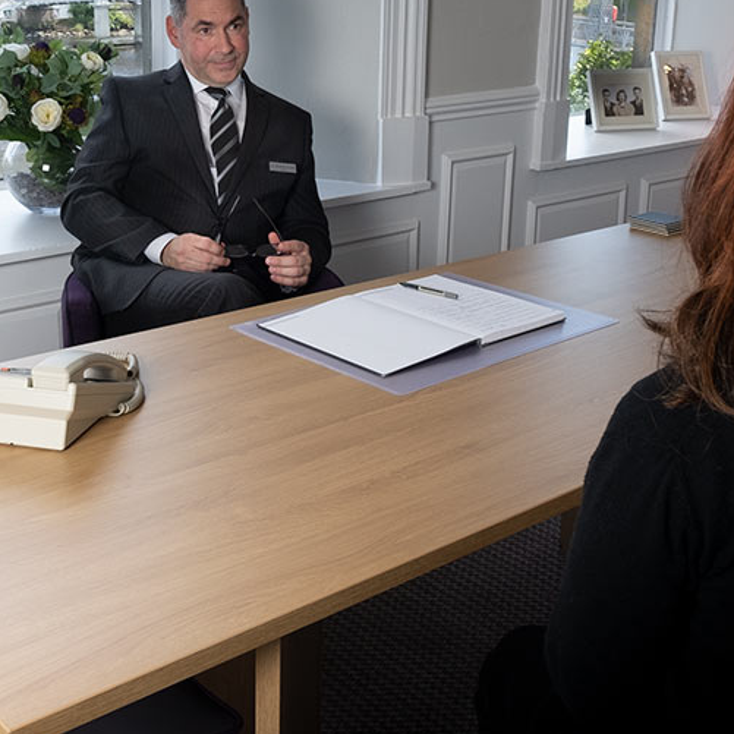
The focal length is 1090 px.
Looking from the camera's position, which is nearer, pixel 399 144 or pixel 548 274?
pixel 548 274

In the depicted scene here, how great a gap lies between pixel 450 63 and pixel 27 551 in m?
2.64

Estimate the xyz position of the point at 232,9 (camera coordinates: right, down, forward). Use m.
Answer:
(-0.34, -0.91, 2.70)

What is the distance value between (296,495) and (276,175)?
5.26ft

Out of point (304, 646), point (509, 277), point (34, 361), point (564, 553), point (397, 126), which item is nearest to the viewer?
point (304, 646)

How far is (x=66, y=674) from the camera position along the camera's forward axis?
1068mm

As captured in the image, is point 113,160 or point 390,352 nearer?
point 390,352

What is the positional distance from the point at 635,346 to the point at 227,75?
131 cm

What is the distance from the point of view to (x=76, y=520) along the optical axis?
4.40 feet

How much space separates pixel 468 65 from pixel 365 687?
6.87 feet

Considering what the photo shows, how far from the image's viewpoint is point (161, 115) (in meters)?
2.74

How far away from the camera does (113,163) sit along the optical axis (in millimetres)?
2707

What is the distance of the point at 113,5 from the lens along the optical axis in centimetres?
340

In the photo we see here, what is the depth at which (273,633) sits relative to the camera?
1173mm

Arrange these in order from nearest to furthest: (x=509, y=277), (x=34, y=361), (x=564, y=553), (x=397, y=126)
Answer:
(x=34, y=361), (x=509, y=277), (x=564, y=553), (x=397, y=126)

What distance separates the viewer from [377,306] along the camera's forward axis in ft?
6.96

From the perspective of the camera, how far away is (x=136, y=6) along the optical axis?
3439 millimetres

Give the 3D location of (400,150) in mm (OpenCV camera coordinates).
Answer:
(106, -690, 3449)

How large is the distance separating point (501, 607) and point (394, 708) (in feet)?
1.48

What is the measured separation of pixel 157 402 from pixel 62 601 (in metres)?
0.56

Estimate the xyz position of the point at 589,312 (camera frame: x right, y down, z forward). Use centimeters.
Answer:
(43, -11, 218)

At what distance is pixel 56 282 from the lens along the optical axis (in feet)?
9.29

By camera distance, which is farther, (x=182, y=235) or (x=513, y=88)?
(x=513, y=88)
